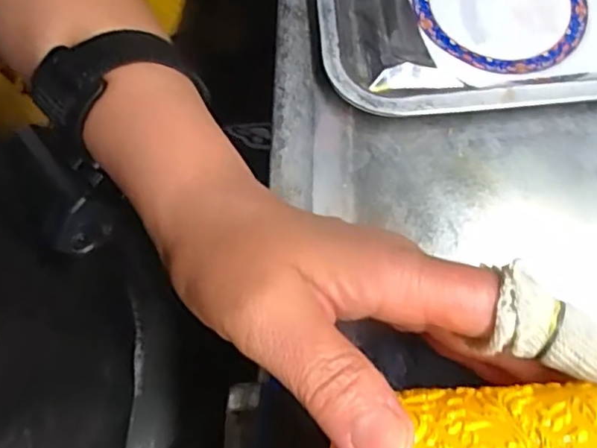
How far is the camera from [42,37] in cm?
27.0

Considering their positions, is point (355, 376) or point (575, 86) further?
point (575, 86)

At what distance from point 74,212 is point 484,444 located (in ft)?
0.654

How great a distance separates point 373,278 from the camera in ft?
0.620

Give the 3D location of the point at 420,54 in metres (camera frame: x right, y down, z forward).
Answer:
(0.073, -0.101, 0.329)

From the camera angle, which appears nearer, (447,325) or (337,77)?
(447,325)

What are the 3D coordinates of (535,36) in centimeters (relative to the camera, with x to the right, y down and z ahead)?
(15.0, -11.9, 33.7)

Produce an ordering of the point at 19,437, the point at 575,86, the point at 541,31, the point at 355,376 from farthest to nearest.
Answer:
the point at 541,31 > the point at 575,86 > the point at 19,437 > the point at 355,376

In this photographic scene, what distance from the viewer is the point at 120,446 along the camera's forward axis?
288 millimetres

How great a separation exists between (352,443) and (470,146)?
0.200 meters

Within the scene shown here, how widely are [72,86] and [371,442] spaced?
18.6 centimetres

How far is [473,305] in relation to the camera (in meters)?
0.184

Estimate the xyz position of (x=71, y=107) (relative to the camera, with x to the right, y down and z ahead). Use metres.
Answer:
(-0.093, -0.051, 0.261)

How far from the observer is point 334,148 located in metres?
0.325

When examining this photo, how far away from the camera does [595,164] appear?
31.0 centimetres

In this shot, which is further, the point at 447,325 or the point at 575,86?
the point at 575,86

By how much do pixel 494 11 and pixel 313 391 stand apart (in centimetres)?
27.5

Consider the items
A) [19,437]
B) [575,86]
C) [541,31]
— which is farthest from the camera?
[541,31]

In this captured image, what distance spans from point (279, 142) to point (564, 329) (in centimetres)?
19.0

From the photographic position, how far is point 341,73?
31.5cm

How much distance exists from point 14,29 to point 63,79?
0.160 ft

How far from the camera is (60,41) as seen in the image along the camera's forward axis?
26.7 centimetres

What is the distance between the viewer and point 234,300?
0.178m
